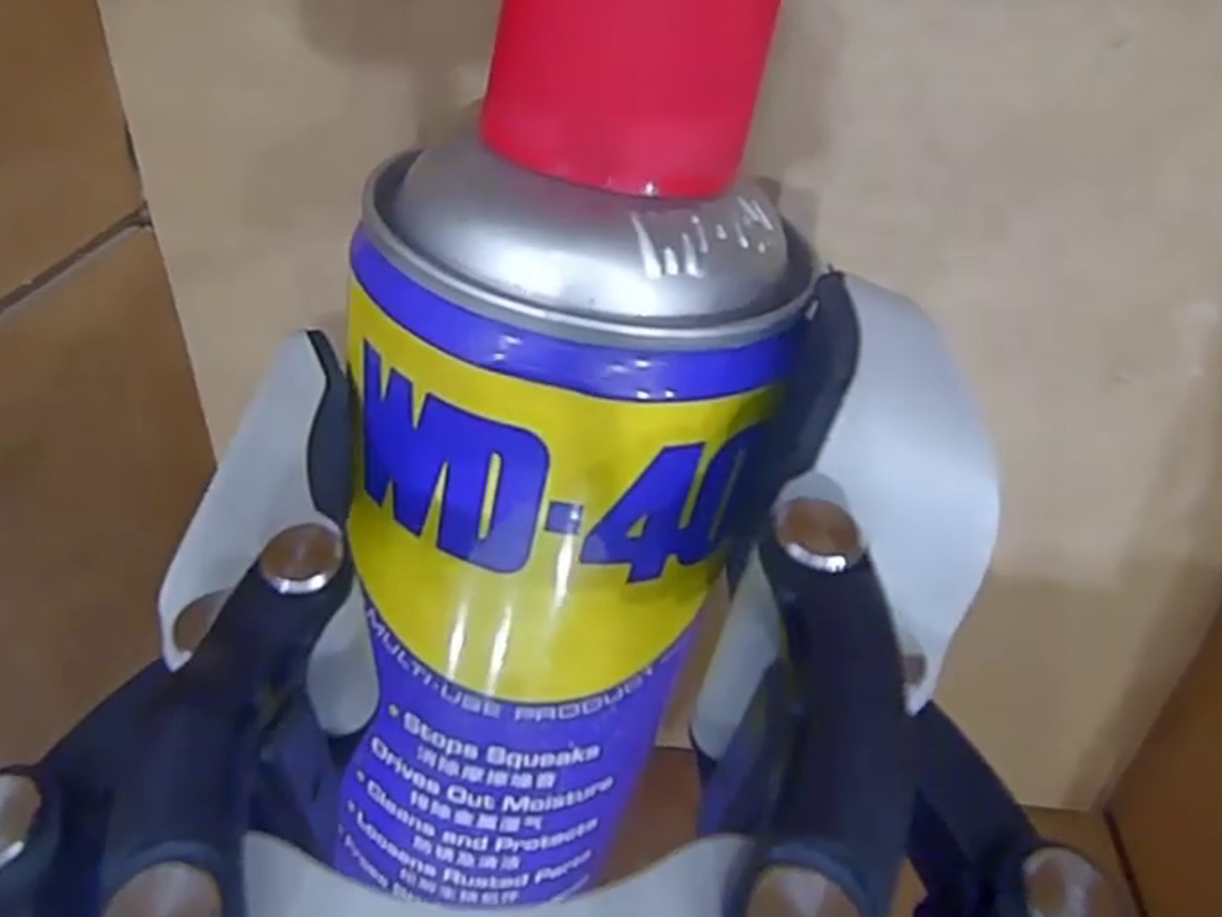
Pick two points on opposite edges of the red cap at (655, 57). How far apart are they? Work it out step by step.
True span ≈ 2.9 cm
Edges: (499, 30), (761, 76)
Span in the image = √((761 − 499)² + (76 − 30)²) = 266 px
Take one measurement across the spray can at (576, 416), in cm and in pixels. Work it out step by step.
True span ≈ 4.9 cm
Edges: (349, 352), (746, 464)
Span in the image = √((746 − 349)² + (464 − 352)²) = 412 px
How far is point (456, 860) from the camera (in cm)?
11.9
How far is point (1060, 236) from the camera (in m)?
0.14
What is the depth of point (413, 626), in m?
0.11
